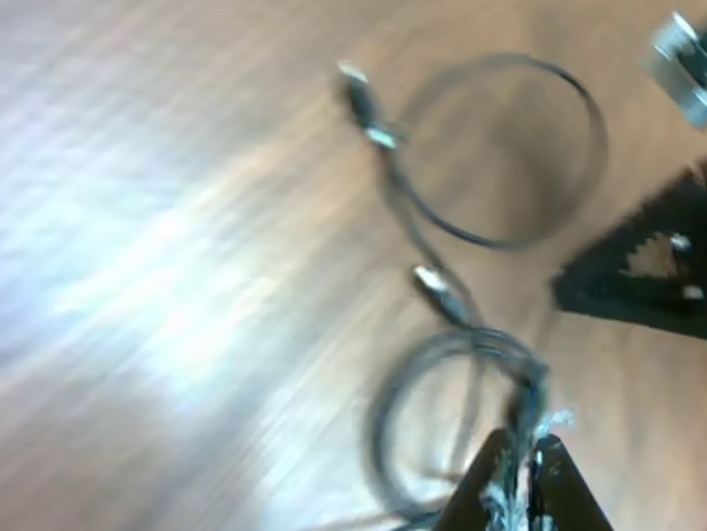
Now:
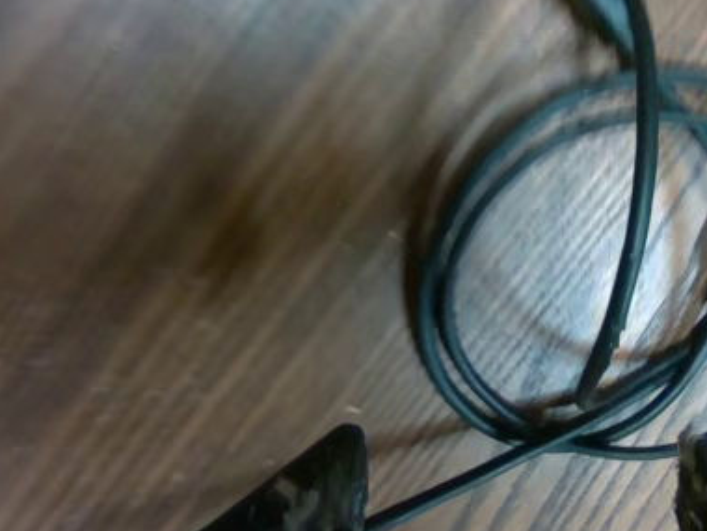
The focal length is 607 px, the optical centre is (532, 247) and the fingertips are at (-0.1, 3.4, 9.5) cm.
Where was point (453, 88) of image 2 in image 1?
[389, 337]
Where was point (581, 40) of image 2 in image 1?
[441, 320]
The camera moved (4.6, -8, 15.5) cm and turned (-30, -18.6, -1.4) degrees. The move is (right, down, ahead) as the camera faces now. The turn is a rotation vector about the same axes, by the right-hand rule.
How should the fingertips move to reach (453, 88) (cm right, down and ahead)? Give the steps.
Same point in image 1: (389, 337)
Lens distortion: small
With the camera's turn undone = (389, 337) rotated by (30, 18.6, 1.4) degrees = (593, 4)
Disparity in x = 593 - 453 = 140 px
Pixels from centre = 593 - 532 = 61 px
Depth = (focal length * move right - pixels from centre * move ahead) / disparity = (607 * 4.6 - 61 * 15.5) / 140 = (2792.2 - 945.5) / 140 = 1846.7 / 140 = 13.2 cm
Right of the camera = (x - centre x) * depth / focal length = (453 - 532) * 13.2 / 607 = -1.7 cm
Down from the camera = (y - centre y) * depth / focal length = (88 - 247) * 13.2 / 607 = -3.5 cm
From the fingertips = (right, down, depth) - fingertips = (-1.7, -3.5, 13.2) - (-0.1, 3.4, 9.5) = (-1.6, -6.9, 3.7) cm
If I closed now, would that point be between the fingertips? no
